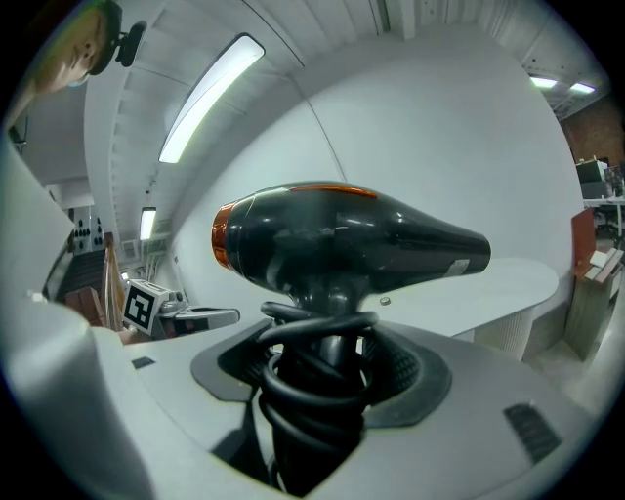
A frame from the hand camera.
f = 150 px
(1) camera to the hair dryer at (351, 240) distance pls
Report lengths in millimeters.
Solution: 93 millimeters
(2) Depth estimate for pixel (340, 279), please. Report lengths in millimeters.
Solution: 99 millimeters
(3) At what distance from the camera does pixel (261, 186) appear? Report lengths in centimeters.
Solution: 110.5 centimeters
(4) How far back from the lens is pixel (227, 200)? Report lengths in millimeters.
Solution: 1321 millimeters
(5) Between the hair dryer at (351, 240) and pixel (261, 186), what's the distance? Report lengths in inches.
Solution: 47.7 inches
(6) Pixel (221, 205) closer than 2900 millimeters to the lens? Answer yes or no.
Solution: Yes
